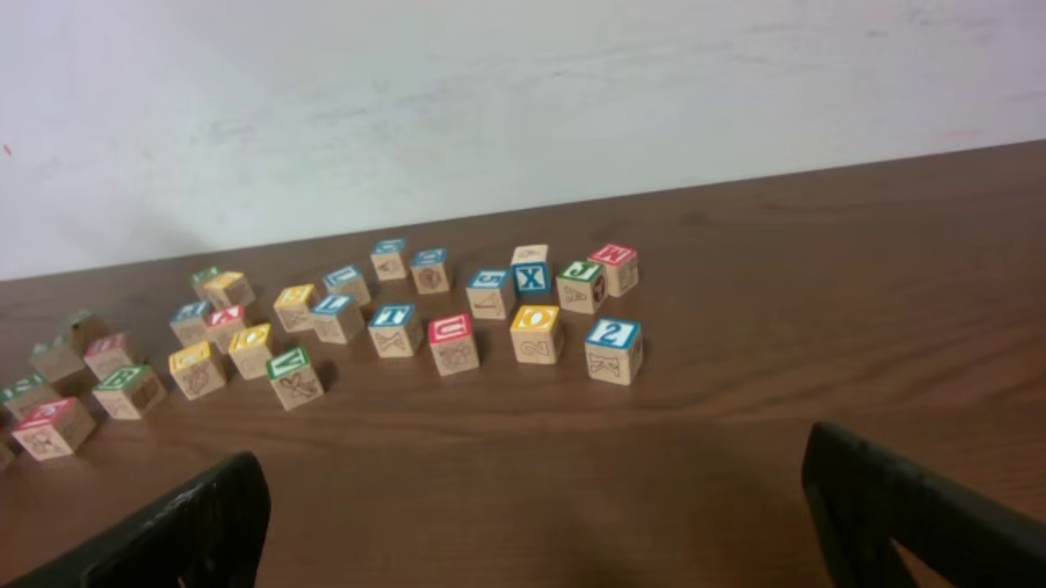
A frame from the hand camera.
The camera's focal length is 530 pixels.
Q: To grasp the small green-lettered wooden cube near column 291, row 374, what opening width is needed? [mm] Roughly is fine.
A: 30
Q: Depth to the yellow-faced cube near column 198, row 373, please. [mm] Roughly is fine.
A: 412
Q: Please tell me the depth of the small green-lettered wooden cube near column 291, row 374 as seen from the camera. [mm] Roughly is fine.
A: 377
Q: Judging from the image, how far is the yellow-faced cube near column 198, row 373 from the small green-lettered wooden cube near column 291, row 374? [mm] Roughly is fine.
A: 96
